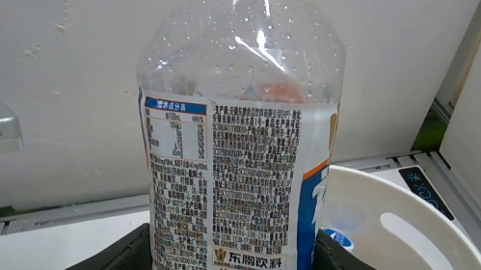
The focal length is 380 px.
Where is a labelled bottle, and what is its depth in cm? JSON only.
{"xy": [241, 70], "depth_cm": 10.2}
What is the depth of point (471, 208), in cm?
54.7
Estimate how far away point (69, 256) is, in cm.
51.8
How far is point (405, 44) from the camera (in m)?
0.512
